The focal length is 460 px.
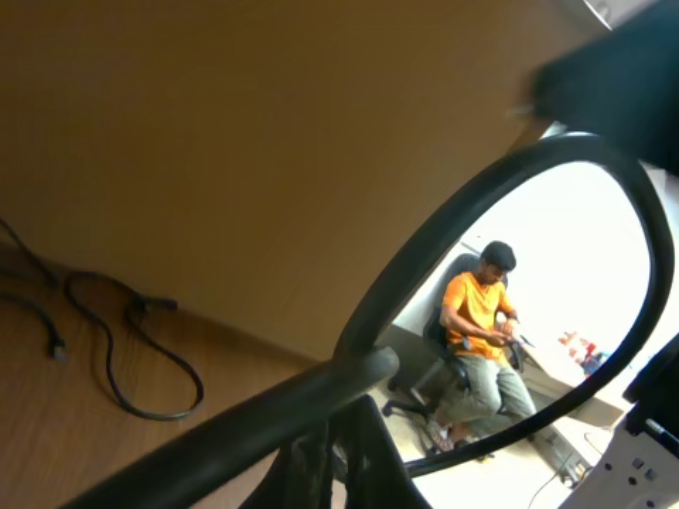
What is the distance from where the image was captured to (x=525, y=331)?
10.886ft

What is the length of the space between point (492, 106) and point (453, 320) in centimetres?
205.7

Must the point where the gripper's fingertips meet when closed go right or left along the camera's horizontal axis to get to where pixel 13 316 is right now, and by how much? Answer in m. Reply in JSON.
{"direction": "left", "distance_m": 0.414}

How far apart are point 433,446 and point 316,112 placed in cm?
263.9

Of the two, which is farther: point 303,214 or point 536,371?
point 536,371

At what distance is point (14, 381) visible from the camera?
50.6 centimetres

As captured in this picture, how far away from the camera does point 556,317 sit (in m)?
3.402

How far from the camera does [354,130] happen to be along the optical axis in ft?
2.473

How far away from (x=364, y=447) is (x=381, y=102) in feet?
2.389

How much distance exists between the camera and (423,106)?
760mm

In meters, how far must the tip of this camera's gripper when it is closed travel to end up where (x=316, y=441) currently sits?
0.025

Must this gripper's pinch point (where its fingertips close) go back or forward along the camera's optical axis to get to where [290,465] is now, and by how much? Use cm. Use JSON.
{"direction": "back", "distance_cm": 3.0}

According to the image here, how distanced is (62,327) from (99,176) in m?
0.232

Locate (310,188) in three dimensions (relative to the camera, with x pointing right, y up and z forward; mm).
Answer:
(-49, 112, 782)

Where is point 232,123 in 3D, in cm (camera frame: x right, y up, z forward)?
(-16.4, 20.1, 70.8)

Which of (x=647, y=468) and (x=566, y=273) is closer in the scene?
(x=647, y=468)

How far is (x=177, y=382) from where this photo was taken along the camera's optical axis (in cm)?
65.6

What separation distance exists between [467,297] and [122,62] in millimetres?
2478

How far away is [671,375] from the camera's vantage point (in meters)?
0.338

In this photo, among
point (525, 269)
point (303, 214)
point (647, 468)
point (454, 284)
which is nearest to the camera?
point (647, 468)

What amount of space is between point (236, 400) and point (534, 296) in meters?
3.031

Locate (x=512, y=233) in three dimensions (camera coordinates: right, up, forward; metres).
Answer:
(1.164, 0.138, 3.062)

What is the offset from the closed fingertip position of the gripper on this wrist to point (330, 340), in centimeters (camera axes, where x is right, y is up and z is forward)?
(-2.0, -14.0, 84.3)

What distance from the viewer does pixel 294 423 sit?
0.070 m

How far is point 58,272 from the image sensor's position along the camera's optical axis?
0.714 metres

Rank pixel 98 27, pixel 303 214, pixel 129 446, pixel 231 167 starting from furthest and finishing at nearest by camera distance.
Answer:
pixel 303 214 > pixel 231 167 > pixel 98 27 > pixel 129 446
